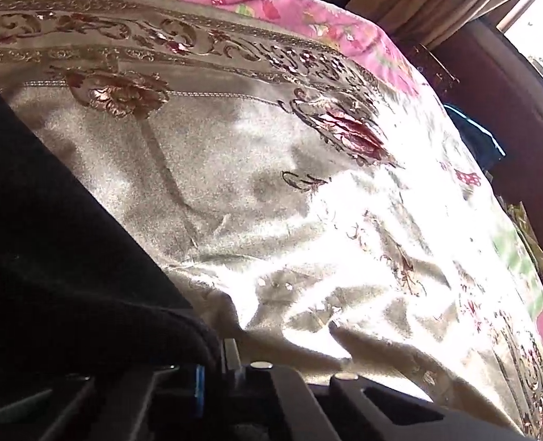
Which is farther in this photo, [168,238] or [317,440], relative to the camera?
[168,238]

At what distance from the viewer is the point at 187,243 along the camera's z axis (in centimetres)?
22.4

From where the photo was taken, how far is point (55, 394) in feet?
0.22

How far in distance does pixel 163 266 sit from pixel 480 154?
1.48 m

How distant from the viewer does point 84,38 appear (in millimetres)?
287

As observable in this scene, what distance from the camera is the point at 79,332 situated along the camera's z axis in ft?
0.35

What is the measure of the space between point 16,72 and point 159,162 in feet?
0.42

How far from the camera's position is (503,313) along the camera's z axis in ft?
1.55

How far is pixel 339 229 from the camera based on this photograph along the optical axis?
1.066 ft

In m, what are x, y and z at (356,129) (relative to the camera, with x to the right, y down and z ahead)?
(0.107, -0.113, 0.471)

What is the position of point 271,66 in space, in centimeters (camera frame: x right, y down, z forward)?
(0.5, -18.6, 44.7)

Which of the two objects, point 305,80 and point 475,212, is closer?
point 305,80

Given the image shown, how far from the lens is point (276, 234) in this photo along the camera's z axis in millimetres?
276

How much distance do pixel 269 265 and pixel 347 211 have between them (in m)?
0.12

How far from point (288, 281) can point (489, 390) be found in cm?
27.5

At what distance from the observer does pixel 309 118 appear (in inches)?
16.66

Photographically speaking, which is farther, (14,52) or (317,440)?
(14,52)

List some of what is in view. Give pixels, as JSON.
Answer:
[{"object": "dark red headboard", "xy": [541, 153]}]
